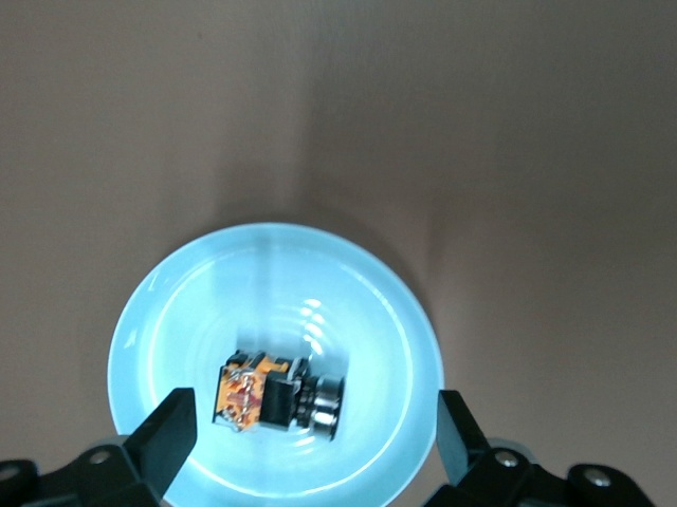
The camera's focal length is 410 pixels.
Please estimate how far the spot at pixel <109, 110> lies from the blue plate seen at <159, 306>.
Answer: 11.4 cm
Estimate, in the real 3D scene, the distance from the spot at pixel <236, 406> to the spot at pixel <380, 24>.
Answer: 21.8 cm
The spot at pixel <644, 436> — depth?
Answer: 24.6 cm
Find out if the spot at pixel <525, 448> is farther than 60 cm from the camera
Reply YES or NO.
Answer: NO
